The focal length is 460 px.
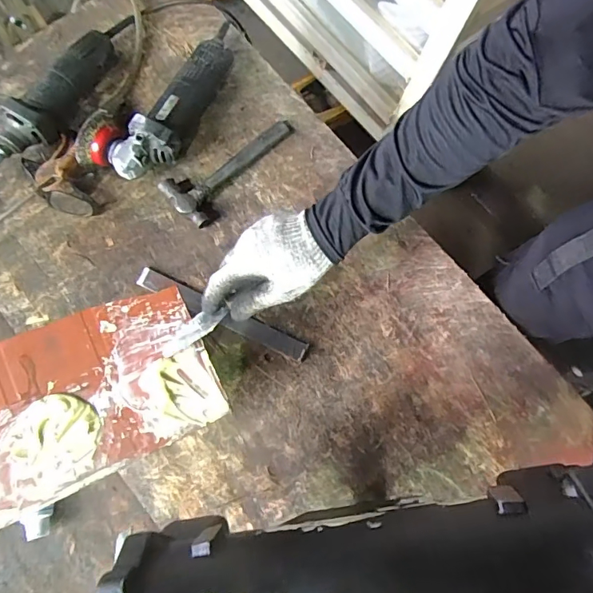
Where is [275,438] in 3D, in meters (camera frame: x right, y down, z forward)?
(-0.030, 0.200, 0.644)

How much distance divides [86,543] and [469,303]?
2.084 feet

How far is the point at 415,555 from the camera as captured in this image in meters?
0.355

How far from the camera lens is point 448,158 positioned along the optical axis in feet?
1.284

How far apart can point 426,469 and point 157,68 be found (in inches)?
30.47

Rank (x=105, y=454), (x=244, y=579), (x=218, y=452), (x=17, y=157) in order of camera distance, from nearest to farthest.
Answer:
(x=244, y=579), (x=105, y=454), (x=218, y=452), (x=17, y=157)

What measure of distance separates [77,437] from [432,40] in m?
0.872

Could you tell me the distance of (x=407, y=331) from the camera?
2.268 feet

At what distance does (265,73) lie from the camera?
77.7cm

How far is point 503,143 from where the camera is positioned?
0.378m

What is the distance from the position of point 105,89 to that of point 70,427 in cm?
58.7

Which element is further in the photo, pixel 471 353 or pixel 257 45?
pixel 257 45

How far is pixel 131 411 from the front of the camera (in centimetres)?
47.9

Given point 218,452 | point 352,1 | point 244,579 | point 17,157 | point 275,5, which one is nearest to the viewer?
point 244,579

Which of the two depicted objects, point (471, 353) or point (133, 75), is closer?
point (471, 353)

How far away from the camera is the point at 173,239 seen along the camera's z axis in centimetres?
70.2

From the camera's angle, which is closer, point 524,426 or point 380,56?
point 524,426

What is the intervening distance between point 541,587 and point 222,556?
24.5cm

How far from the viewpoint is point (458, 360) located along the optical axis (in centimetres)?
68.6

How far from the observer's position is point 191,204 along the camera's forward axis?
2.276 feet

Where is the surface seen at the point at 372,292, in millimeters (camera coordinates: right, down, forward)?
(118, -7, 703)

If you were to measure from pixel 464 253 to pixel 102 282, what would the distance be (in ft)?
3.158

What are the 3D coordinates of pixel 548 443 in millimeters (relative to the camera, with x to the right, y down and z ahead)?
(371, 217, 672)
